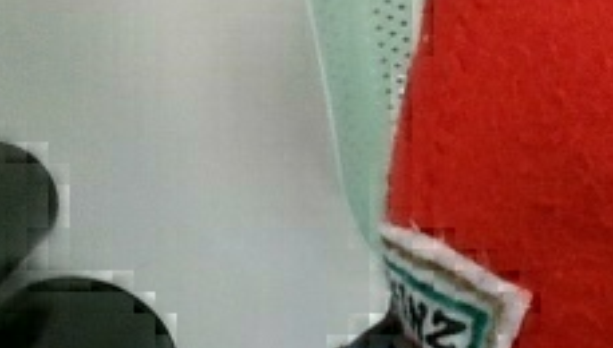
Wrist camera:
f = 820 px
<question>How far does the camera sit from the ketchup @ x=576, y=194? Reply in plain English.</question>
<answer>The depth is 0.134 m.</answer>
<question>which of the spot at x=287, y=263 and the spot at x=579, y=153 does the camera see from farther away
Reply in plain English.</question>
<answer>The farther one is the spot at x=287, y=263.</answer>
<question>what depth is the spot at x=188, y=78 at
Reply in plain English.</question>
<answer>Close to 0.416 m.</answer>
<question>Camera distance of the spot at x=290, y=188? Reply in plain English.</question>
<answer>Around 0.422 m.</answer>
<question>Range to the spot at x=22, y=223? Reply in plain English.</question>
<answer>Looks like 0.395 m.</answer>
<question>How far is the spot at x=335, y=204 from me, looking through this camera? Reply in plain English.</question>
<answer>The depth is 0.418 m.</answer>
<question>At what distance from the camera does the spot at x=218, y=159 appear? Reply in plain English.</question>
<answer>The camera is 0.425 m from the spot at x=218, y=159.</answer>
